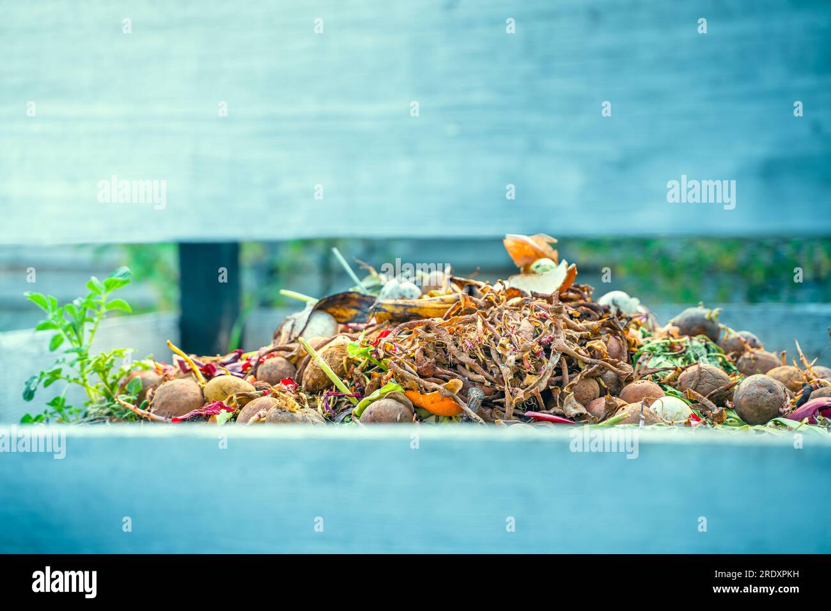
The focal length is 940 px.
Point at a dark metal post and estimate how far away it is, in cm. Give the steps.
Position in the image: (208, 295)
Edge pixels: (204, 354), (211, 243)
Size in the image = √((211 − 204)² + (354 − 243)²) = 111 px
Actual size ≈ 17.7 cm
Distance from the camera = focal length × actual size / size in the image = 940 × 17.7 / 111 = 149.9 cm
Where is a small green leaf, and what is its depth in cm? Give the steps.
Position in the image: (376, 397)
Edge pixels: (352, 412), (397, 384)
Size in the image = √((397 − 352)² + (412 − 384)²) = 53 px
Actual size ≈ 5.3 cm
Distance from the camera = focal length × actual size / size in the image = 940 × 5.3 / 53 = 94.0 cm
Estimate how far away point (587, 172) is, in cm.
91.6
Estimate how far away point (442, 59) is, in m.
0.97
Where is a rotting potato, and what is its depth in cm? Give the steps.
Position in the image: (293, 417)
Edge pixels: (266, 415), (323, 417)
Size in the image = √((323 − 266)² + (417 − 415)²) = 57 px
Actual size ≈ 5.5 cm
Distance from the camera = focal length × actual size / size in the image = 940 × 5.5 / 57 = 90.7 cm
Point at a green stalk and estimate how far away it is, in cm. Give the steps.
Position in the image: (327, 370)
Edge pixels: (299, 337), (357, 404)
Size in the image = √((357 − 299)² + (404 − 337)²) = 89 px
Actual size ≈ 9.2 cm
Distance from the camera = focal length × actual size / size in the image = 940 × 9.2 / 89 = 97.2 cm
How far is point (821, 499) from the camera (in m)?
0.74
